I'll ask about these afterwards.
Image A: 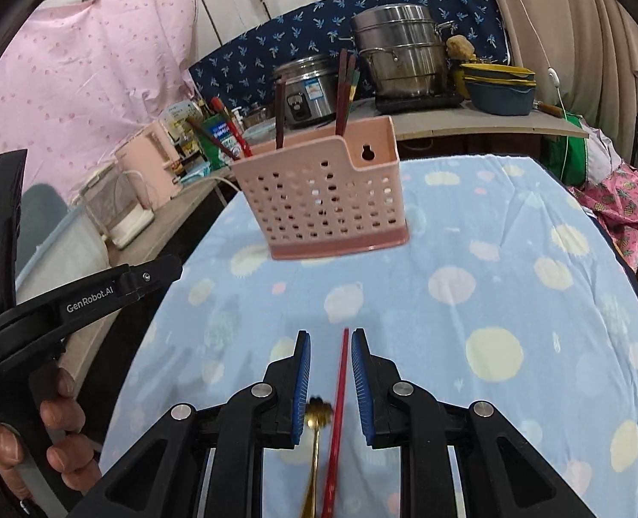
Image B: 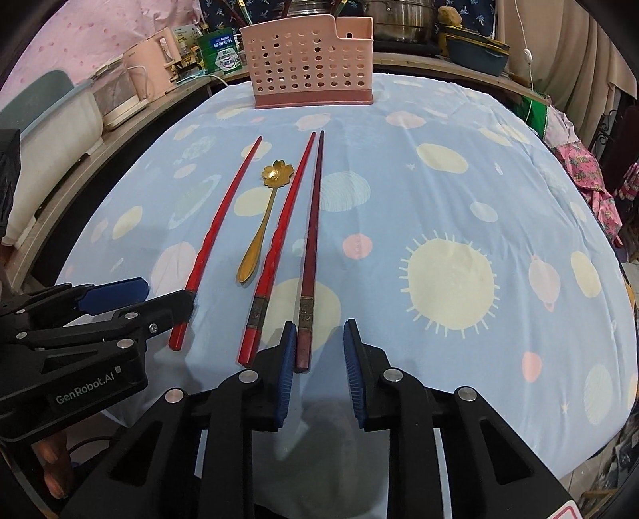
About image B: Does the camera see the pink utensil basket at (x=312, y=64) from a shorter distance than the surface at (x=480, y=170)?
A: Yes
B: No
B
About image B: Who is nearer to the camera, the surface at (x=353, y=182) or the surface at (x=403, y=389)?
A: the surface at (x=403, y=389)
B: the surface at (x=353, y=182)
A
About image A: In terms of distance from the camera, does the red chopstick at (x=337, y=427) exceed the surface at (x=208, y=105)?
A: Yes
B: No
B
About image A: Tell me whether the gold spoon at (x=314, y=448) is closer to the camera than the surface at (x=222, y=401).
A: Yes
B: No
A
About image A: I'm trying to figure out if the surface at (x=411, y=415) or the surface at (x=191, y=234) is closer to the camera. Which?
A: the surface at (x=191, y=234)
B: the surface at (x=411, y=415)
B
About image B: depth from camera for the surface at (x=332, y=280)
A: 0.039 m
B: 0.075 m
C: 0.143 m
C
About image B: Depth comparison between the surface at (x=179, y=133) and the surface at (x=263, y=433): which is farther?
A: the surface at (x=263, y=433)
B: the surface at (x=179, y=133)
B
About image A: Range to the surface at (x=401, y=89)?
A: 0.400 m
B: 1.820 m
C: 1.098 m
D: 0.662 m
D
